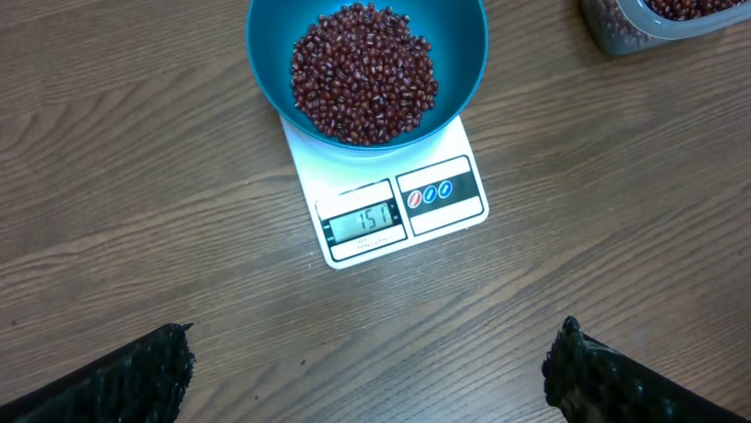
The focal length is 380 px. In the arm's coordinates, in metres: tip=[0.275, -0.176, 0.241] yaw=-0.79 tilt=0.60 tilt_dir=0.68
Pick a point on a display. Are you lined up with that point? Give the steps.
Display: pixel (369, 219)
Spot straight below the gripper: (355, 290)
Gap right in the picture ~ 0.010 m
Gap up in the picture ~ 0.062 m
Picture right, in the arm's axes = (cos(yaw), sin(yaw)) = (cos(-0.79), sin(-0.79)) = (0.704, -0.710)
Picture up, in the arm's axes = (-sin(yaw), cos(yaw)) = (0.710, 0.704)
Move = gap right * picture right + gap up * picture up = 0.010 * (0.704, -0.710) + 0.062 * (0.710, 0.704) = (0.051, 0.037) m
New position = tip + move = (0.275, -0.176) + (0.051, 0.037) = (0.326, -0.139) m
Distance to move = sqrt(0.051**2 + 0.037**2) = 0.063 m
Lined up (within 0.02 m)? 0.063 >= 0.02, so no
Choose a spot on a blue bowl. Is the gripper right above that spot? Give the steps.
Blue bowl: pixel (450, 21)
Spot straight below the gripper: (355, 290)
Gap right in the picture ~ 0.071 m
Gap up in the picture ~ 0.217 m
Picture right, in the arm's axes = (cos(yaw), sin(yaw)) = (cos(-0.79), sin(-0.79)) = (0.704, -0.710)
Picture up, in the arm's axes = (-sin(yaw), cos(yaw)) = (0.710, 0.704)
Move = gap right * picture right + gap up * picture up = 0.071 * (0.704, -0.710) + 0.217 * (0.710, 0.704) = (0.204, 0.102) m
New position = tip + move = (0.275, -0.176) + (0.204, 0.102) = (0.479, -0.074) m
Distance to move = sqrt(0.204**2 + 0.102**2) = 0.228 m
Lined up (within 0.02 m)? 0.228 >= 0.02, so no
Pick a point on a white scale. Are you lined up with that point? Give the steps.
White scale: pixel (394, 197)
Spot straight below the gripper: (355, 290)
Gap right in the picture ~ 0.033 m
Gap up in the picture ~ 0.080 m
Picture right, in the arm's axes = (cos(yaw), sin(yaw)) = (cos(-0.79), sin(-0.79)) = (0.704, -0.710)
Picture up, in the arm's axes = (-sin(yaw), cos(yaw)) = (0.710, 0.704)
Move = gap right * picture right + gap up * picture up = 0.033 * (0.704, -0.710) + 0.080 * (0.710, 0.704) = (0.080, 0.033) m
New position = tip + move = (0.275, -0.176) + (0.080, 0.033) = (0.355, -0.143) m
Distance to move = sqrt(0.080**2 + 0.033**2) = 0.087 m
Lined up (within 0.02 m)? 0.087 >= 0.02, so no
